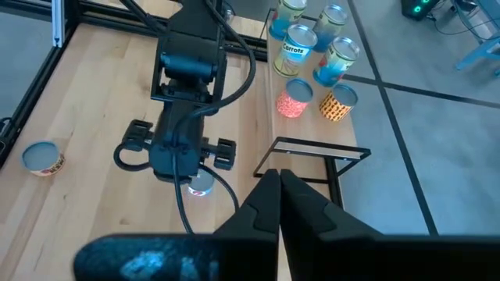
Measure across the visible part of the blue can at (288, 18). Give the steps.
Actual size ≈ 6.1 cm
Edge pixels: (274, 13), (297, 21)
Size in pixels = √((297 − 274)² + (21 − 13)²) = 24 px
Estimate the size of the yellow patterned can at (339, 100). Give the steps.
Actual size ≈ 8.3 cm
Edge pixels: (326, 118), (350, 88)
Size in pixels = √((350 − 326)² + (118 − 88)²) = 38 px
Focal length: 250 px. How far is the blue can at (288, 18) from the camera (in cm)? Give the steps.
Distance from the camera = focal length × actual size / size in pixels = 250 × 6.1 / 24 = 63.5 cm
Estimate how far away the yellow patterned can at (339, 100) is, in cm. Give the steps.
Distance from the camera = focal length × actual size / size in pixels = 250 × 8.3 / 38 = 54.6 cm
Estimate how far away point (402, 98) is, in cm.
229.2
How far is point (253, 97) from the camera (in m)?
0.745
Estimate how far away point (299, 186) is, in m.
0.085
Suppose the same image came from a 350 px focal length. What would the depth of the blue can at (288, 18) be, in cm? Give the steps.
Distance from the camera = focal length × actual size / size in pixels = 350 × 6.1 / 24 = 89.0 cm
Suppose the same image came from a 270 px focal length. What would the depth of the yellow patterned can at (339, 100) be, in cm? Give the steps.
Distance from the camera = focal length × actual size / size in pixels = 270 × 8.3 / 38 = 59.0 cm
